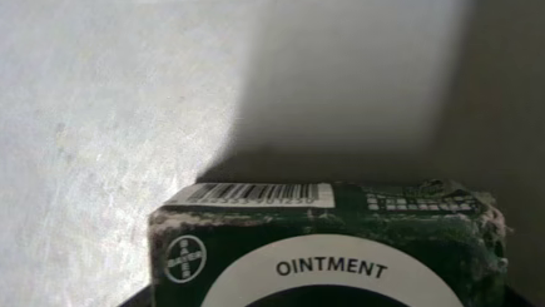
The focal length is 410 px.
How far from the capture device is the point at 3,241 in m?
0.102

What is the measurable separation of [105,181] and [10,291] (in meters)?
0.037

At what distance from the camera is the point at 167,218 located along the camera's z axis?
68mm

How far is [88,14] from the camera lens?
0.297 ft

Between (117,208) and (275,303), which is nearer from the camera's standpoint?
(275,303)

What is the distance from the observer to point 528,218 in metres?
0.085

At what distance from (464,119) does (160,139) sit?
0.066 metres

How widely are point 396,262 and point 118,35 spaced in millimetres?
73

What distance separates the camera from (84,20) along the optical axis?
0.298 feet

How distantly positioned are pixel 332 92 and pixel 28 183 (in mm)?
72

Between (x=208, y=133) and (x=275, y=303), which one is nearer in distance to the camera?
(x=275, y=303)

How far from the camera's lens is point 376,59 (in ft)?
0.276

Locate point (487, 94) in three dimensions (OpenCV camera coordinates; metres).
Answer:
(0.046, -0.013, 0.082)

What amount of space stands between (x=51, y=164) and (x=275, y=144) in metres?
0.051

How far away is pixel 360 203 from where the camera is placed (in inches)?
2.79

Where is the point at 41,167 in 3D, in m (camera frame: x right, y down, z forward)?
(-0.051, 0.003, 0.098)

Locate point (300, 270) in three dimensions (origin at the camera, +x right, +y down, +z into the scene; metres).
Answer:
(0.005, 0.019, 0.065)

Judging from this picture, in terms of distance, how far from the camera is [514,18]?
0.259ft

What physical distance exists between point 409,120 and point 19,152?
87mm

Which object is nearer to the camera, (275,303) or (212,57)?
(275,303)

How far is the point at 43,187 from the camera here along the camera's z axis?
98 millimetres
